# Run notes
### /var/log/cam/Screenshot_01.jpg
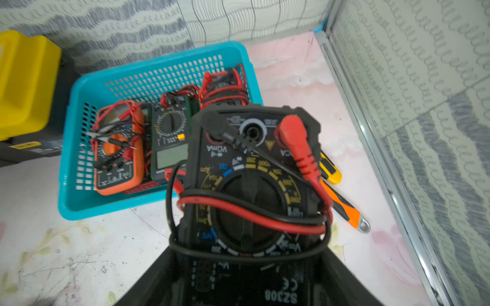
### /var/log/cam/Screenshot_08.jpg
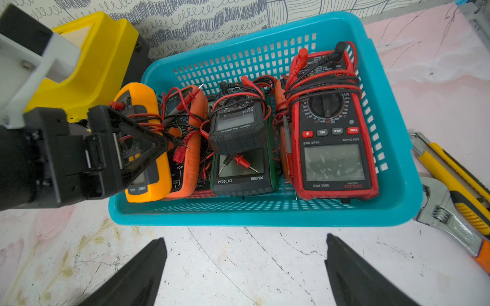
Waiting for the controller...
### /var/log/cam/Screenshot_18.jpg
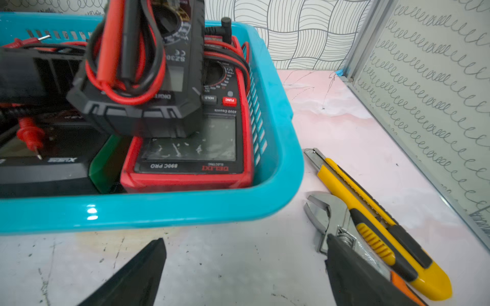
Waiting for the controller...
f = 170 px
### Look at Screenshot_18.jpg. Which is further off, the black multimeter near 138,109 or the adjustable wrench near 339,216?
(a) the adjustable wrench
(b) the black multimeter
a

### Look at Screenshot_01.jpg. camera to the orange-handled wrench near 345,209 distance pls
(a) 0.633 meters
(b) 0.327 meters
b

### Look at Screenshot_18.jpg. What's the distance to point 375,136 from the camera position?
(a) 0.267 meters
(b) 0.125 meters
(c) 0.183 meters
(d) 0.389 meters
a

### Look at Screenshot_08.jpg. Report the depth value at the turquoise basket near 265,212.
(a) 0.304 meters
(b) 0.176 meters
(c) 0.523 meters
b

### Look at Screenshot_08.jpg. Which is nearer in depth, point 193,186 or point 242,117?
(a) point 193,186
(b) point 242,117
b

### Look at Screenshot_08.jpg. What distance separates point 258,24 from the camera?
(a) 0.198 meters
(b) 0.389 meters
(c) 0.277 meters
b

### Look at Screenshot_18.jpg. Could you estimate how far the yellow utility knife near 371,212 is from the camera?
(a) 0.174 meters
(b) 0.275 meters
a

